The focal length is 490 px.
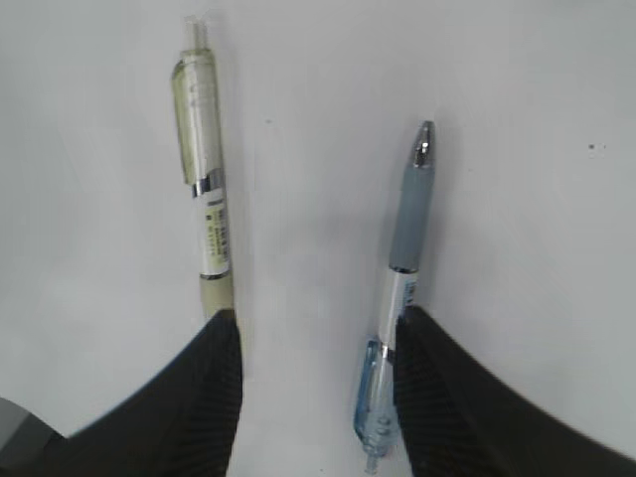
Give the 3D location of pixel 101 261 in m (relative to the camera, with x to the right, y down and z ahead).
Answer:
(-0.091, 0.017, 0.206)

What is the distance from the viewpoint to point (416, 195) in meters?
0.179

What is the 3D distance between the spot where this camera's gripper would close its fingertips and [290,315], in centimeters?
8.6

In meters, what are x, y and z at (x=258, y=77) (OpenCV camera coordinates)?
(-0.023, -0.053, 0.179)

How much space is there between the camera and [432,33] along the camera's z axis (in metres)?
0.170

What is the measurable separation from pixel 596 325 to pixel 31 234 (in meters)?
0.232

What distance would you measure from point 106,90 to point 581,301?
0.654ft

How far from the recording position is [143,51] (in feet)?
0.590

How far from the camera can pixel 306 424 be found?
0.717 ft

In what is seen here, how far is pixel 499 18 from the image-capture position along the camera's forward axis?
16.7 cm

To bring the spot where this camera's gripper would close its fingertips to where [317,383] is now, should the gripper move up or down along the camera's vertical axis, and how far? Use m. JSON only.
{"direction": "down", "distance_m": 0.045}

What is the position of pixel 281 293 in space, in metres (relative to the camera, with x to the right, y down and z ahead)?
(-0.016, 0.030, 0.202)

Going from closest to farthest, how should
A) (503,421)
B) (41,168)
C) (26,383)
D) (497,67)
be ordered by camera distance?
(503,421)
(497,67)
(41,168)
(26,383)

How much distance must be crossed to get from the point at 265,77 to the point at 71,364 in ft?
0.508

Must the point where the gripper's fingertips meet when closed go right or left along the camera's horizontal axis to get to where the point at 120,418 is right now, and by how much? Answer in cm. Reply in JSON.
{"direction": "left", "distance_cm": 2.8}

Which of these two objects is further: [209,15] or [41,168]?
[41,168]

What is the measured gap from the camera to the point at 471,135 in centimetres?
17.8

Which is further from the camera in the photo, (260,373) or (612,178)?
(260,373)

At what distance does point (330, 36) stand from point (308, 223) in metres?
0.070

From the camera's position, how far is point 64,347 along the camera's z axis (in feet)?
0.719

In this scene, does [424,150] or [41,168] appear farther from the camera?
[41,168]

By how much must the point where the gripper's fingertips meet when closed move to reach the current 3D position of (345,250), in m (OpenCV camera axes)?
(0.011, -0.013, 0.074)

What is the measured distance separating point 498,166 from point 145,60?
136 millimetres

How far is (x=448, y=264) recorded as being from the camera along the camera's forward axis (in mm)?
193

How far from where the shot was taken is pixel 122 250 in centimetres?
20.3

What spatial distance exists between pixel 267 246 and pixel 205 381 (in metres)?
0.116

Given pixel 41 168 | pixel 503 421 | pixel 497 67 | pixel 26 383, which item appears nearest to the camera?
pixel 503 421
